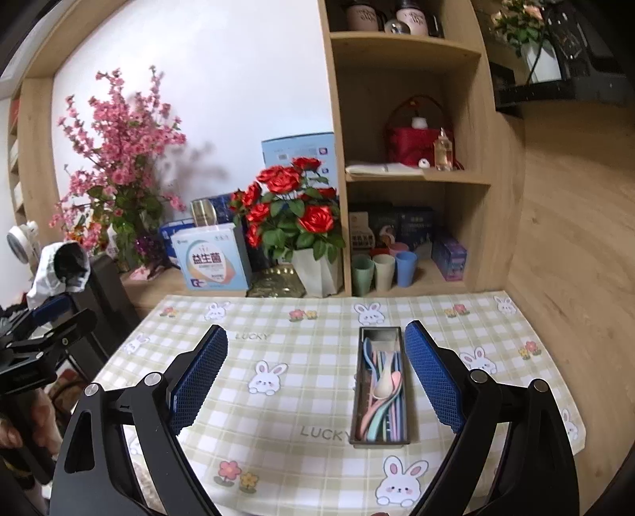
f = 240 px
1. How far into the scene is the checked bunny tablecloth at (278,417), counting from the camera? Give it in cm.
About 39.1cm from the camera.
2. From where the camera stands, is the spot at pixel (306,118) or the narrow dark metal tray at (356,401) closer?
It looks like the narrow dark metal tray at (356,401) is nearer.
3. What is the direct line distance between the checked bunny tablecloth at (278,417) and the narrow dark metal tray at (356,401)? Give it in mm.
About 148mm apart.
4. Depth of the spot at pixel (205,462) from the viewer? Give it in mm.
Maybe 293mm.
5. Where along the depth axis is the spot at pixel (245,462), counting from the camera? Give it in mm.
Roughly 303mm.
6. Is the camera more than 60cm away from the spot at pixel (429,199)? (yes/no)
yes
